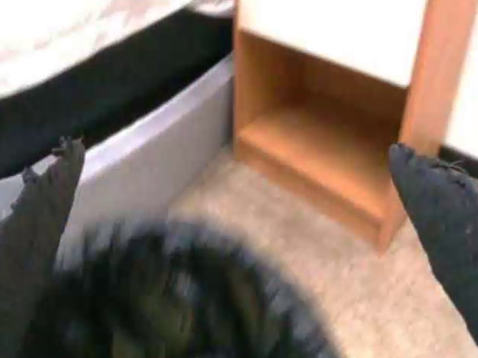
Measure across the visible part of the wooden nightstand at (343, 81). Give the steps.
True span ≈ 47.7 cm
Edges: (235, 77), (457, 87)
Span in the image = √((457 − 235)² + (87 − 77)²) = 222 px
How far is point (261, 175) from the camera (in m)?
0.913
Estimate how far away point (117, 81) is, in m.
0.687
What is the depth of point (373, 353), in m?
0.598
